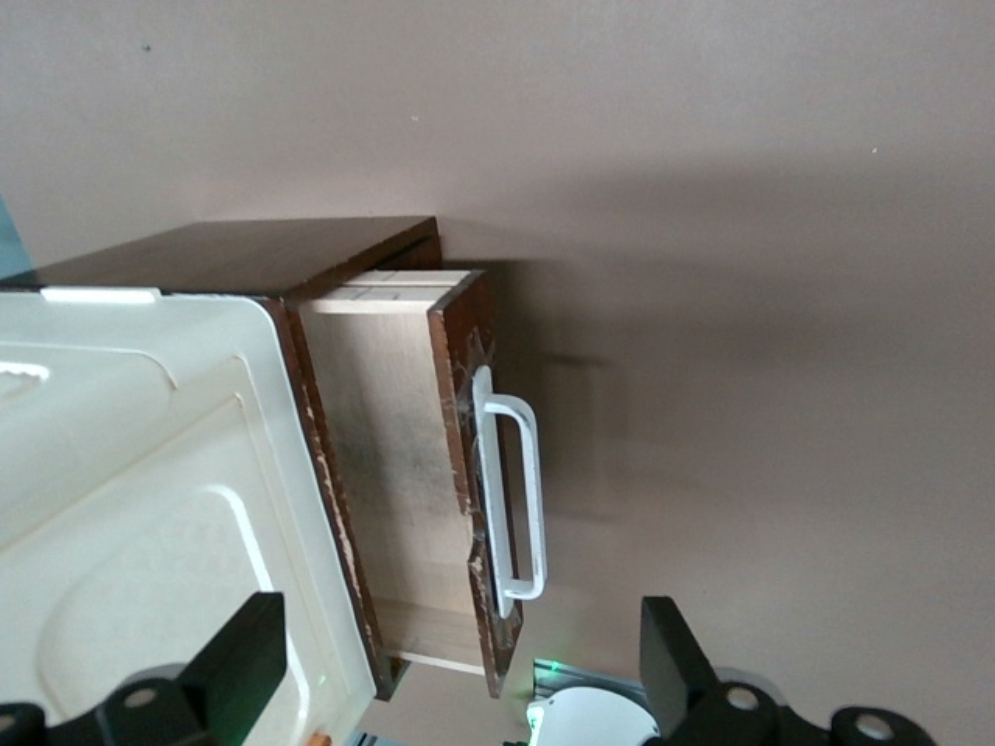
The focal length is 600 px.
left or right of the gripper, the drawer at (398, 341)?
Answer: left
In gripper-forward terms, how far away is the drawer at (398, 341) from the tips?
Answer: 209 millimetres
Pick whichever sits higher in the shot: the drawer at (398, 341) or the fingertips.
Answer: the drawer at (398, 341)
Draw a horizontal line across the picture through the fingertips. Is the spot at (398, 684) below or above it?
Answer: below
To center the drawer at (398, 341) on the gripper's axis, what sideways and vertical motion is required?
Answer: 49 millimetres left; 43 millimetres up
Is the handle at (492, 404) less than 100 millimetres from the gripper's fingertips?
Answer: no
